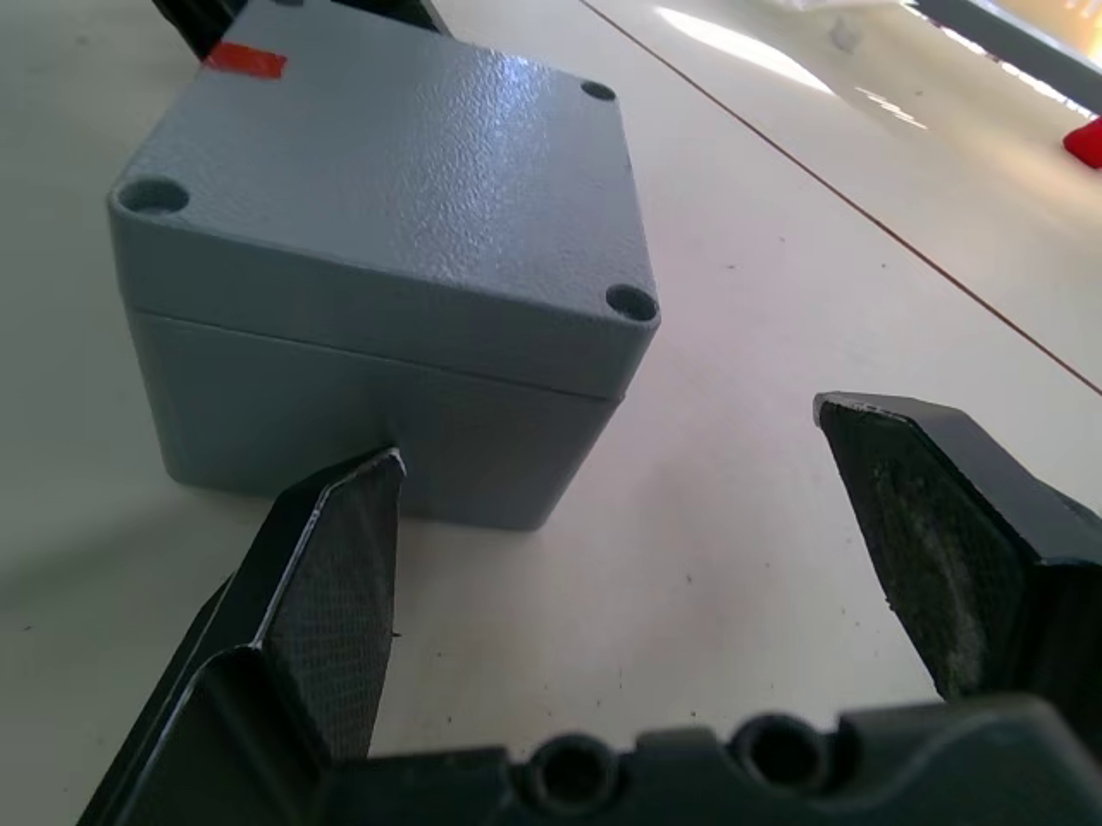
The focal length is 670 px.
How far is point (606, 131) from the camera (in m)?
0.123
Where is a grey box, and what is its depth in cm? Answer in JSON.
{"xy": [381, 245], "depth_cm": 8.0}
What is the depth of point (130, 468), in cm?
10.5
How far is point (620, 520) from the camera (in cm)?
13.5
